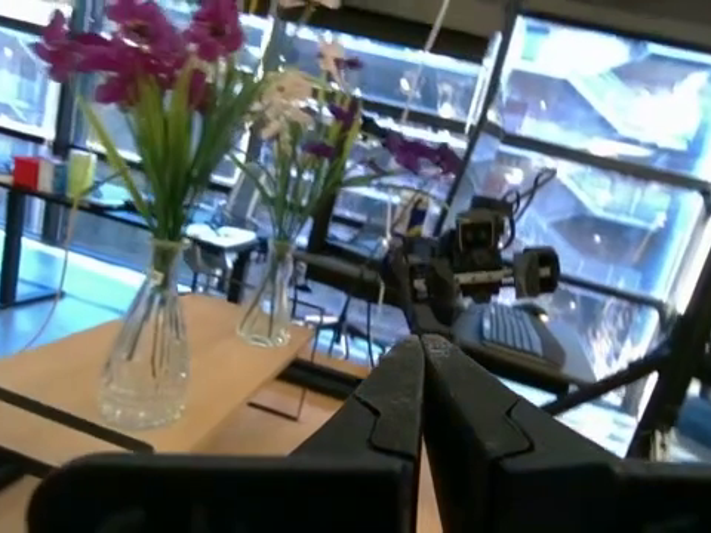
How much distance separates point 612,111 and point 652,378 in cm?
295.5

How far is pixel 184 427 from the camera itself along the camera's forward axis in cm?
36.2

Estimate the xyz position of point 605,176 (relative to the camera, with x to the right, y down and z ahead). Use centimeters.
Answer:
(168.1, -60.3, 320.6)

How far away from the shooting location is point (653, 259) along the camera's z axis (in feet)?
10.65

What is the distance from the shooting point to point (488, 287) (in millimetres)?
614

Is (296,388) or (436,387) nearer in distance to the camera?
(436,387)

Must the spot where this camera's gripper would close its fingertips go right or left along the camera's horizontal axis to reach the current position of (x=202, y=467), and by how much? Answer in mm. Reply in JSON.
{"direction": "left", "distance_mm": 22}

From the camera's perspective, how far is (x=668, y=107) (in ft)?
10.01

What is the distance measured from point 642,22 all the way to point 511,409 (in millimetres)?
3389

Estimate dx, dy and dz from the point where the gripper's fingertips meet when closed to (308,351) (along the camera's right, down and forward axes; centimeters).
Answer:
(-10.3, 14.7, 83.4)

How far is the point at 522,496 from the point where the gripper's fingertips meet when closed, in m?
0.06

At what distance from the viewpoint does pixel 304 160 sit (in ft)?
1.88

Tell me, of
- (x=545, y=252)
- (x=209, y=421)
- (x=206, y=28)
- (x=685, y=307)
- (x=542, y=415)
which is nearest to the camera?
(x=542, y=415)

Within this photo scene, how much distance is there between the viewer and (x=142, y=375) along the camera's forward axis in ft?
1.17

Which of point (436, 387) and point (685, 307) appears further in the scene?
point (685, 307)

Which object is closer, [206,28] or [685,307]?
[206,28]

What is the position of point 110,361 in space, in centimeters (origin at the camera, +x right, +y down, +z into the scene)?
(-18.4, 7.2, 35.8)

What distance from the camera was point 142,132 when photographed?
0.32 meters

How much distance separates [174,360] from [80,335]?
6.03 inches

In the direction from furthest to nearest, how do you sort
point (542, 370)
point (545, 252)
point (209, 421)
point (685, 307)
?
1. point (542, 370)
2. point (685, 307)
3. point (545, 252)
4. point (209, 421)

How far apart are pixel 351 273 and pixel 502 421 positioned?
1.10 metres

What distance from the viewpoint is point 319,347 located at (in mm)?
990

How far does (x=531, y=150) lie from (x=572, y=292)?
3.409ft

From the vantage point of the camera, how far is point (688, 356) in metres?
0.68

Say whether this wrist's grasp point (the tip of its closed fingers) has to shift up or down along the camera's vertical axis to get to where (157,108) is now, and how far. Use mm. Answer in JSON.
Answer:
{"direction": "up", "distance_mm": 124}

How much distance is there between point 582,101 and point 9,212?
11.411ft

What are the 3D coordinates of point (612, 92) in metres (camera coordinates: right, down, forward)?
(1.675, -1.134, 3.100)
